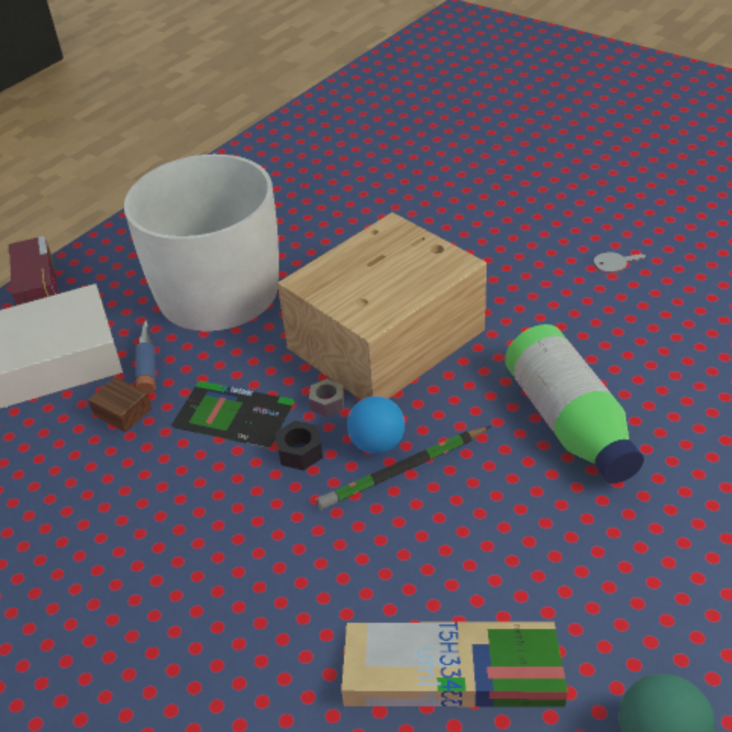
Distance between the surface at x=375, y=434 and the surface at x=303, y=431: 6.2 cm
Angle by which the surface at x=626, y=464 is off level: 90 deg
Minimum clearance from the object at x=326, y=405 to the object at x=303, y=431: 2.5 cm
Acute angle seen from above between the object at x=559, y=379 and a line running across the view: 69 deg
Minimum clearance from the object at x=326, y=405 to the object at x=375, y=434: 2.6 cm
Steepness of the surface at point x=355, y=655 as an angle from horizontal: 17 deg
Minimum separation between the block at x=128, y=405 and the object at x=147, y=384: 0.4 cm
